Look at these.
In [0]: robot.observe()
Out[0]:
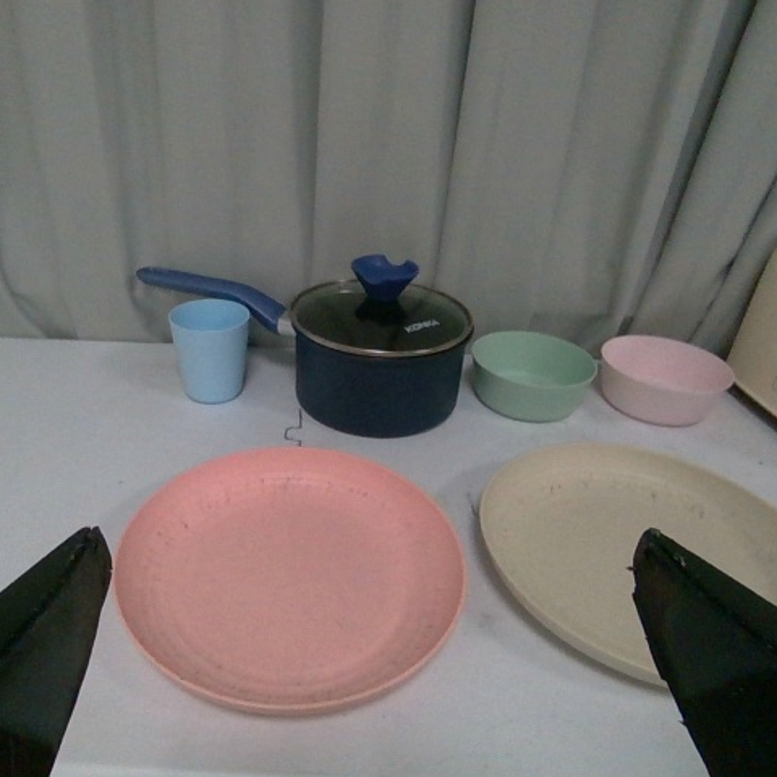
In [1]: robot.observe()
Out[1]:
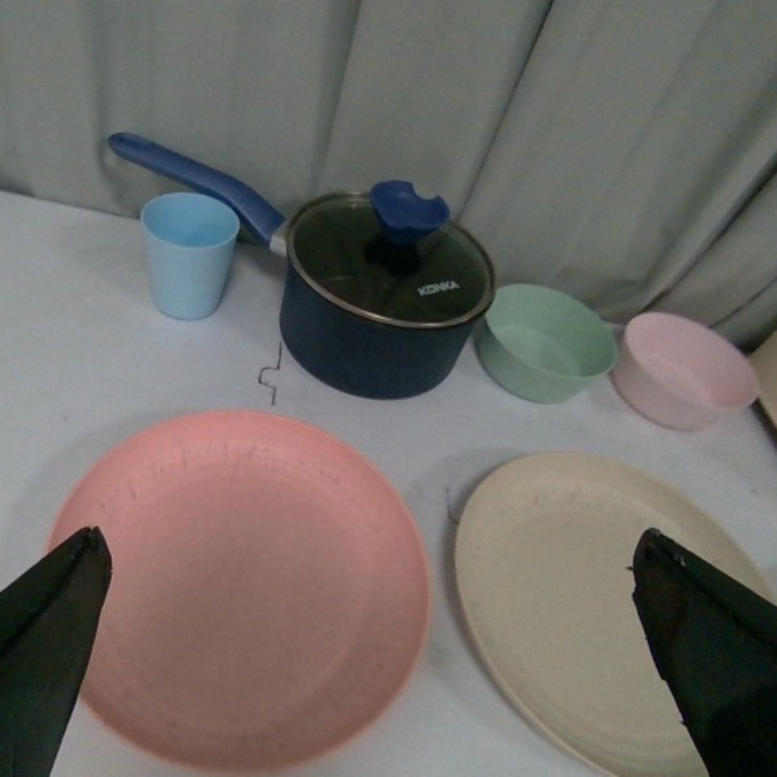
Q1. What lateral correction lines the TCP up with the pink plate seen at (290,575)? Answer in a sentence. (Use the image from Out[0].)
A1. The left/right gap between the gripper fingers and the pink plate seen at (290,575) measures 1.4 centimeters left.

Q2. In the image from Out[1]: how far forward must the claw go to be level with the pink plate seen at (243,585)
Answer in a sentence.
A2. Ignoring sideways offset, the pink plate seen at (243,585) is ahead of the fingertips along the tool axis by 20.7 centimeters.

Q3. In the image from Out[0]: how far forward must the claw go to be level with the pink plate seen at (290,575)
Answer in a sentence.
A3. The gripper's remaining advance to be level with the pink plate seen at (290,575) is 24.2 centimeters.

